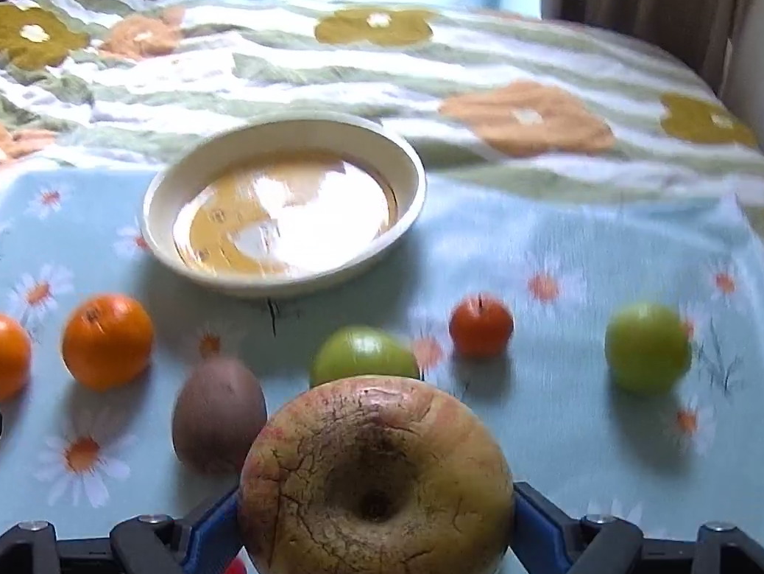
- Would the wrinkled reddish-brown apple lead if the red cherry tomato @ (482, 320) and the wrinkled reddish-brown apple got reeled in toward the camera together?
- Yes
- In a NumPy image array indexed as img[row, col] with row 0 at the top, is the row index of the red cherry tomato @ (482, 320) smaller than that of the wrinkled reddish-brown apple?
- Yes
